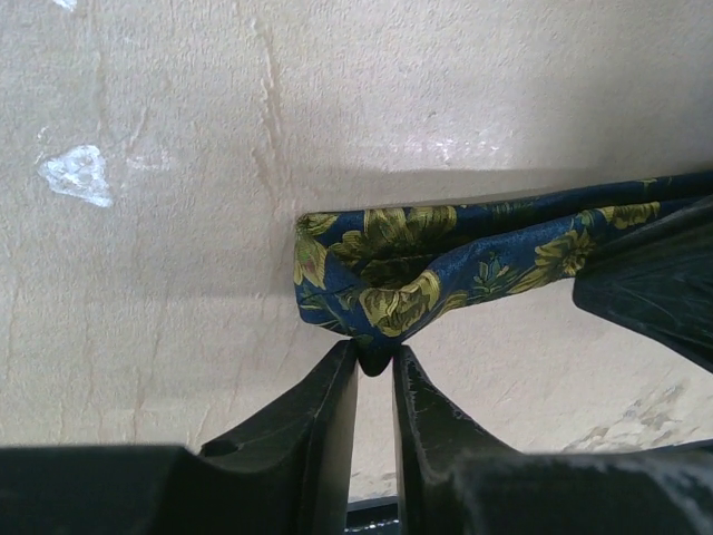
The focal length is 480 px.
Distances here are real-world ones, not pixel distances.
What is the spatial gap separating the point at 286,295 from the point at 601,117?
11.8cm

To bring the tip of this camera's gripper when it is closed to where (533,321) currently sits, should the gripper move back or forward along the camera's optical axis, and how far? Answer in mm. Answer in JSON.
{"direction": "forward", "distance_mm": 46}

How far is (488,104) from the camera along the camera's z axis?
0.456ft

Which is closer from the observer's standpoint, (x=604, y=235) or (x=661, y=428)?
(x=604, y=235)

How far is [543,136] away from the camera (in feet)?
0.483

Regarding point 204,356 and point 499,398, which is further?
point 499,398

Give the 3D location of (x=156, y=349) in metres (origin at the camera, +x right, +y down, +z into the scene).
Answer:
(-0.068, 0.028, 0.171)

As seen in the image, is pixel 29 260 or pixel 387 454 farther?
pixel 387 454

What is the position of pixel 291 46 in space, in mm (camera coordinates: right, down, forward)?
(-16, -56, 123)

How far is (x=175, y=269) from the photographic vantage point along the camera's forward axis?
0.154 m

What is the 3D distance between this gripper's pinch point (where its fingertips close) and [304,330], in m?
0.037

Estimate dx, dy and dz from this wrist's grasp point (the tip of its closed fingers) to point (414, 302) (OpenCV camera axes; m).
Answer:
(0.010, -0.016, -0.022)

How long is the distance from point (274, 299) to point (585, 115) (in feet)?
0.386

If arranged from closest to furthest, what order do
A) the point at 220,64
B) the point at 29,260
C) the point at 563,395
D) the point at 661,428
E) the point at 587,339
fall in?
1. the point at 220,64
2. the point at 29,260
3. the point at 587,339
4. the point at 563,395
5. the point at 661,428

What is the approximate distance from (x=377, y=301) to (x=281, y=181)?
1.85 inches

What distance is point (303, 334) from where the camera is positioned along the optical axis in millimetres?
177

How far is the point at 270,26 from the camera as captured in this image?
12.0 centimetres

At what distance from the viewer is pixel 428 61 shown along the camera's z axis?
0.427 feet

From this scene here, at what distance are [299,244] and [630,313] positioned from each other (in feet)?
0.328

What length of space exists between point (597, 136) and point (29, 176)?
0.544ft

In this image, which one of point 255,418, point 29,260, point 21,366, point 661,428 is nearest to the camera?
point 255,418

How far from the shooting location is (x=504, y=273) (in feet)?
0.470

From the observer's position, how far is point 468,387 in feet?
0.692

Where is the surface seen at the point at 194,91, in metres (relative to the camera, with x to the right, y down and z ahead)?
(-0.041, -0.045, 0.126)

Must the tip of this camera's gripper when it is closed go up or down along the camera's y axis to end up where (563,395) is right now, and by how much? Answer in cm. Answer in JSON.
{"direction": "down", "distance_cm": 3.8}

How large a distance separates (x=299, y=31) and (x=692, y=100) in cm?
12.7

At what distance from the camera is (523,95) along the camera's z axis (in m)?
0.139
